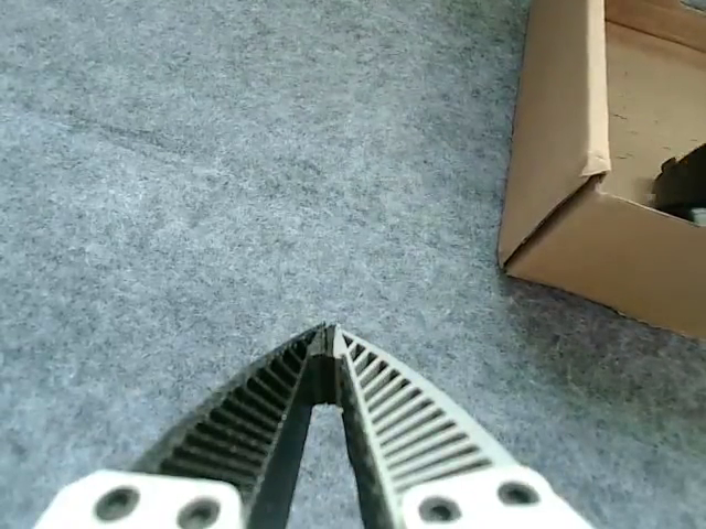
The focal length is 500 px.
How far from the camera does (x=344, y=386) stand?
0.111 m

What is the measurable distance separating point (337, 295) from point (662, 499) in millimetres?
131

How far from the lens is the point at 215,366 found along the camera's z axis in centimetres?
15.7

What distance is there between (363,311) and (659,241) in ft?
0.309

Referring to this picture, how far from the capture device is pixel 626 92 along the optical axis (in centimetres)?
23.9

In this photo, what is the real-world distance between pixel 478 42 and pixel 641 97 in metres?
0.082

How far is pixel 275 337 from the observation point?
0.538ft

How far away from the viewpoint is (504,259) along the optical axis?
186 mm

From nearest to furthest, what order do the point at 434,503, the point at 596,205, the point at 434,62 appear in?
the point at 434,503
the point at 596,205
the point at 434,62

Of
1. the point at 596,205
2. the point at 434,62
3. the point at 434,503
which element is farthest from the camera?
the point at 434,62

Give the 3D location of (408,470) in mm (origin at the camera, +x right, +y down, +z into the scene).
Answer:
(10, 35, 83)

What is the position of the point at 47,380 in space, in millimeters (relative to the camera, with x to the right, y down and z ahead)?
(-87, 36, 147)

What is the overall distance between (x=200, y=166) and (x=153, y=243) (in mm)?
33

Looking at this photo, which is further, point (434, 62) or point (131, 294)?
point (434, 62)

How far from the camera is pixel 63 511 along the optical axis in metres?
0.068

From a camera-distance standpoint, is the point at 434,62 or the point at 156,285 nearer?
the point at 156,285

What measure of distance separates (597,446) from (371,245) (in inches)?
4.10

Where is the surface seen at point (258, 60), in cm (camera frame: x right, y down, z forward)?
(-3.5, -8.0, 20.3)

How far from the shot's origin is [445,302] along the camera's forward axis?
0.181 m

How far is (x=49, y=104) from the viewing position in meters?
0.179

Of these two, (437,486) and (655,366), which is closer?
(437,486)

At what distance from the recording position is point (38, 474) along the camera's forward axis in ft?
0.451

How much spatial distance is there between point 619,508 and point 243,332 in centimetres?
13.7
